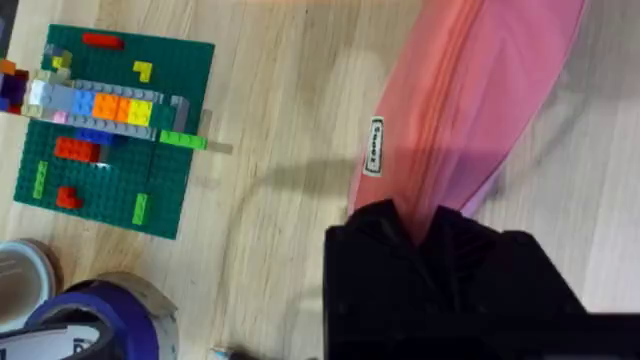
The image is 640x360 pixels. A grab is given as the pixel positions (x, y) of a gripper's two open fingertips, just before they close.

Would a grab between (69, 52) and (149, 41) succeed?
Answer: No

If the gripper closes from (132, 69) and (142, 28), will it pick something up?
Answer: No

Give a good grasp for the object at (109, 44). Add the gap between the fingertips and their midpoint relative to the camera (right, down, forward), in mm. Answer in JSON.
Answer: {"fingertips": [[105, 62], [111, 27]], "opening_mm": 31, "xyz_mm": [-178, -118, 311]}

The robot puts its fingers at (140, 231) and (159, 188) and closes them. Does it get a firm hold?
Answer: Yes

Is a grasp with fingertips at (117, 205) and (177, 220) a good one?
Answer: Yes

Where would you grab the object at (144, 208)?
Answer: [[131, 205], [164, 212]]

